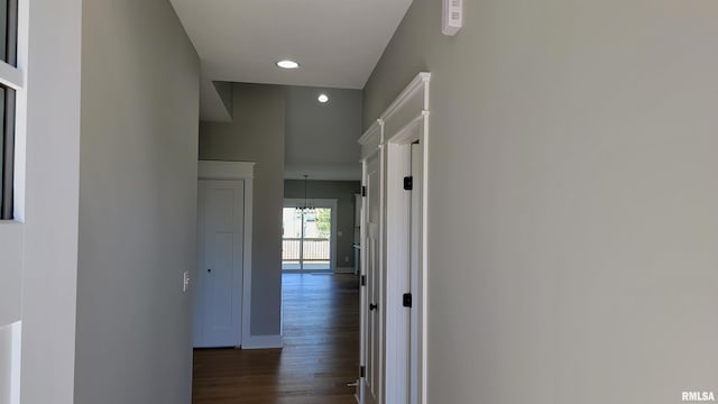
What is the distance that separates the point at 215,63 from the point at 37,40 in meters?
2.60

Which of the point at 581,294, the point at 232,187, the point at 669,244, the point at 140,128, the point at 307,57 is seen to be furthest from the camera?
the point at 232,187

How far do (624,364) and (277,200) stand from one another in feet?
15.3

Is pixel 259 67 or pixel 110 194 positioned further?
pixel 259 67

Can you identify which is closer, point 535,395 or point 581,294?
point 581,294

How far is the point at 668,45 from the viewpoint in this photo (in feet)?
2.34

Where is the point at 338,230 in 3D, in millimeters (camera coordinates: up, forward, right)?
(-840, 13047, -610)

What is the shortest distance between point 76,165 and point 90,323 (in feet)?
2.61

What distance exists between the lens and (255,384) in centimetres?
402

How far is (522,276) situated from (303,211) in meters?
12.1

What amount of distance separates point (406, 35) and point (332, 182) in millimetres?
10573

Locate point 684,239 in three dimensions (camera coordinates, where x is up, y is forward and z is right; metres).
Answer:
(-0.06, 0.68, 0.50)

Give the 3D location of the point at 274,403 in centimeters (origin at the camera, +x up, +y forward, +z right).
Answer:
(-164, 362, -69)

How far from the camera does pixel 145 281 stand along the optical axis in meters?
1.91

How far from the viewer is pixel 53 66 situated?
71 centimetres

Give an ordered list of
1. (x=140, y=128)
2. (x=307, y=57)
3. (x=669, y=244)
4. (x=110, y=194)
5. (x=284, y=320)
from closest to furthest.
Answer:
(x=669, y=244)
(x=110, y=194)
(x=140, y=128)
(x=307, y=57)
(x=284, y=320)

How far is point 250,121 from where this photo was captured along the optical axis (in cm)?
512

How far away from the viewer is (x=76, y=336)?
127 cm

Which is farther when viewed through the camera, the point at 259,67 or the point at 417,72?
the point at 259,67

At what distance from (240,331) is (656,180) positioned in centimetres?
501

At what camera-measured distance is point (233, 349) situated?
5.06m

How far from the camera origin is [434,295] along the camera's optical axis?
70.5 inches

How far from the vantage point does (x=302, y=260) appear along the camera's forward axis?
1337cm
